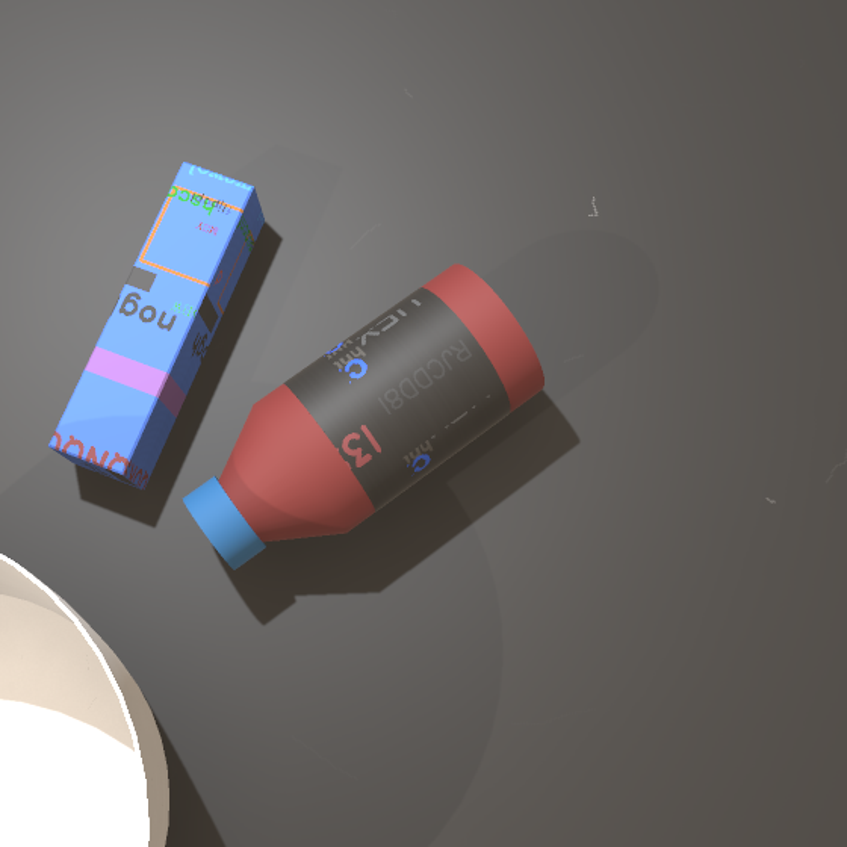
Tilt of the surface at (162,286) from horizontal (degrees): 0 degrees
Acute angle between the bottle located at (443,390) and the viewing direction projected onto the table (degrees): 51 degrees
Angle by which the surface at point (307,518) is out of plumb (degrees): 31 degrees
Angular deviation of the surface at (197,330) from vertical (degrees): 1 degree
